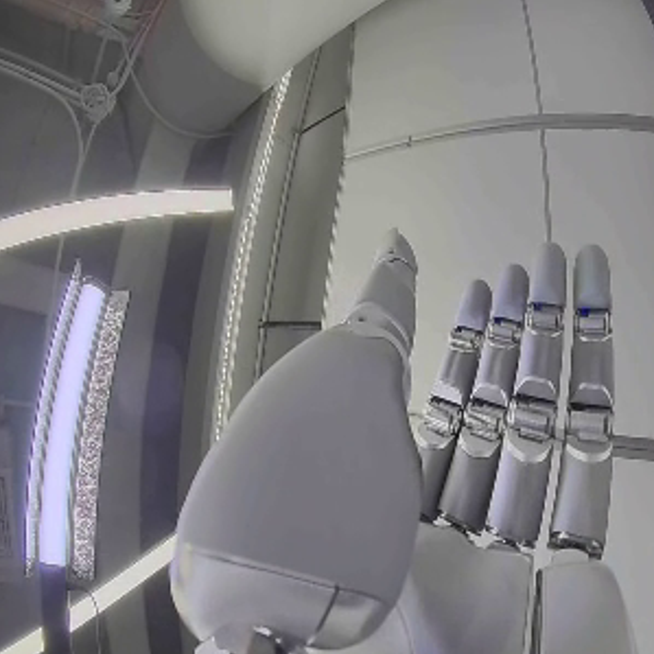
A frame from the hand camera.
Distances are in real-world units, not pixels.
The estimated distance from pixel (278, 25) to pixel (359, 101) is 0.443m.
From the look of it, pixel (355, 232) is 1.117m from the camera.
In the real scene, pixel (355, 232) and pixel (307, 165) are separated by 0.835m, point to point.
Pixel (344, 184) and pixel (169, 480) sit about 1.481m from each other.
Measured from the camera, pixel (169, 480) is 1.459m away.
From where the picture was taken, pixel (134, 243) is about 1.300m away.
